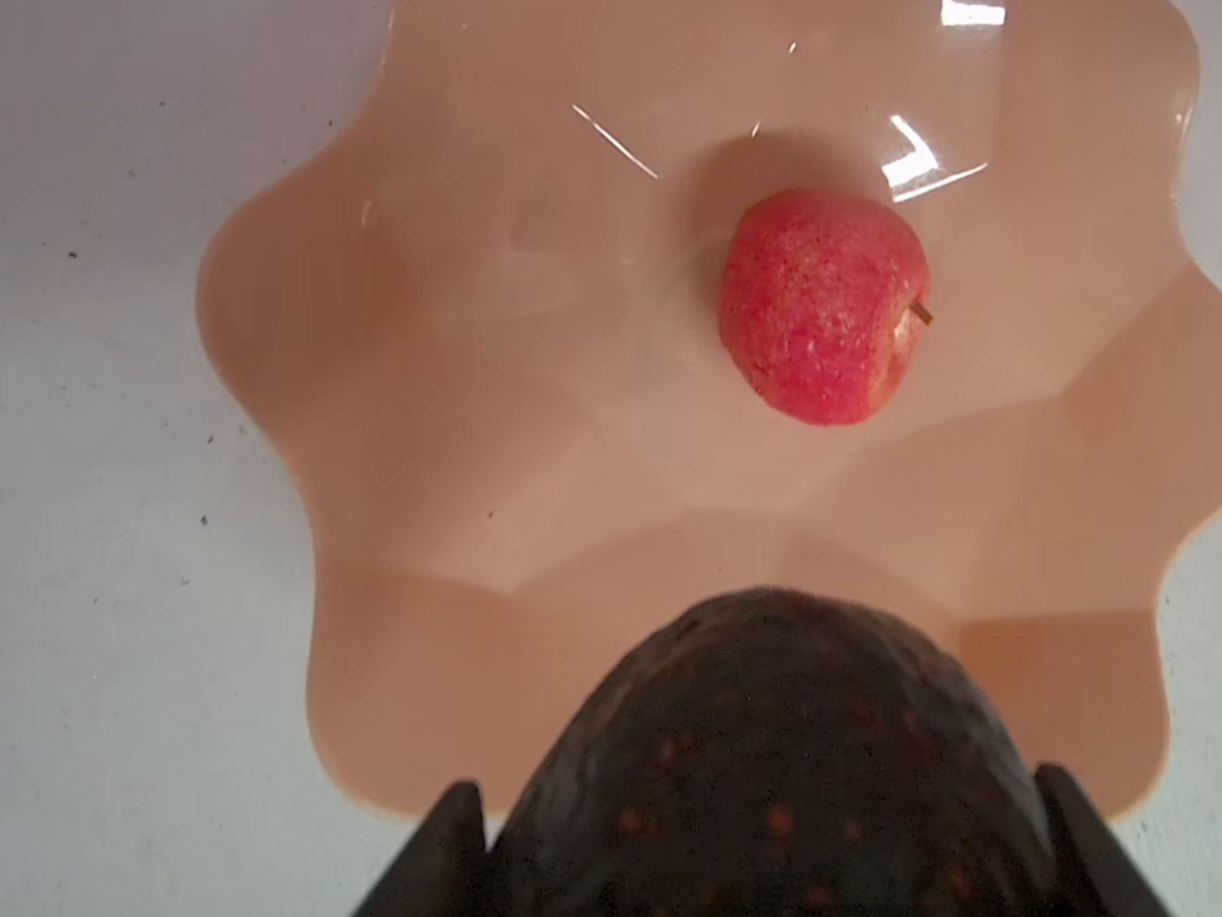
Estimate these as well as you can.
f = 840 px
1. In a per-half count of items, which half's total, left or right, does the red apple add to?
right
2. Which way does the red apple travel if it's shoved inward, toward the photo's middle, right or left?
left
